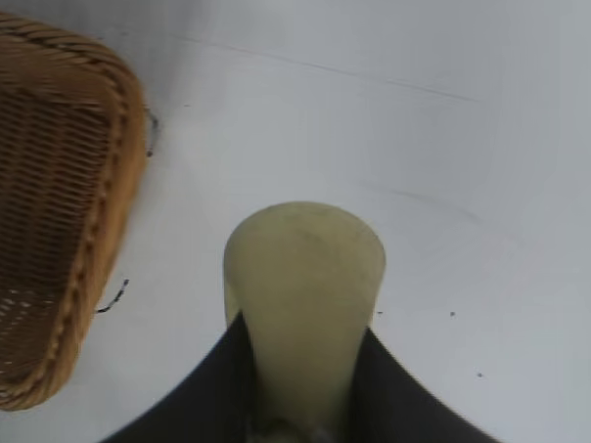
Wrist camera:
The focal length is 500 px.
I need to know which is nearer the camera, the point at x=416, y=57 or the point at x=276, y=369.

Looks like the point at x=276, y=369.

Estimate how far the point at x=416, y=57 lies from the point at x=264, y=121 in the physical scene. Measure in mm.

Just about 106 millimeters.

Farther one, the point at x=319, y=333 or the point at x=69, y=103?

The point at x=69, y=103 is further.

How far off is the point at x=319, y=333 from the point at x=285, y=10? Measure in mm.

Just about 273 millimeters.

